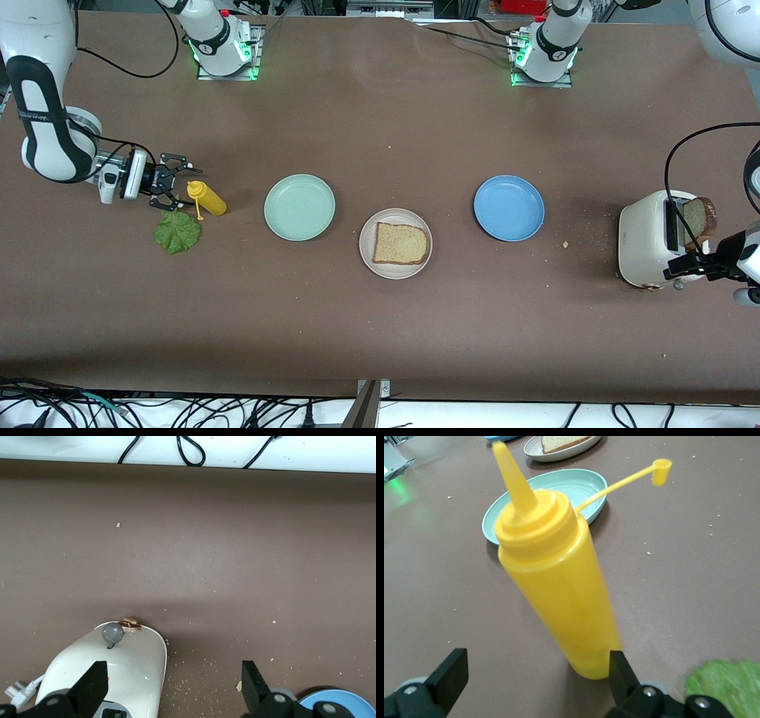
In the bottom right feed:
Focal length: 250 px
<question>Tool frame: the upright yellow plastic squeeze bottle @ (556, 584)'s up/down offset from the tool axis, in centimeters? Reply in plain English.</question>
<answer>5.6cm up relative to the gripper axis.</answer>
<question>How far left or right of the fingertips is the upright yellow plastic squeeze bottle @ (556, 584), in centimeters? Reply in plain English.</question>
<answer>Best guess: 1.0cm right.</answer>
